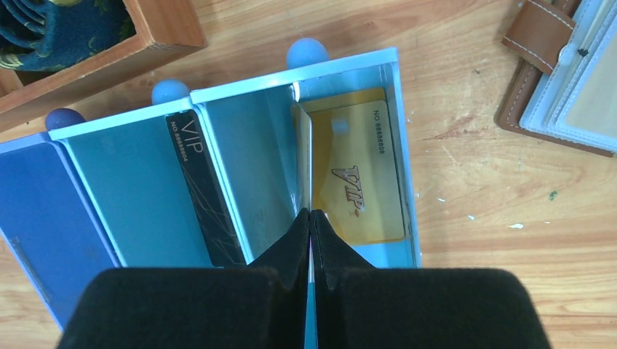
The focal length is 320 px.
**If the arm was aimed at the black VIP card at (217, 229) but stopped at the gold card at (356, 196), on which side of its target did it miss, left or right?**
right

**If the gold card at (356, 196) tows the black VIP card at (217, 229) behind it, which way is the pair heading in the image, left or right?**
right

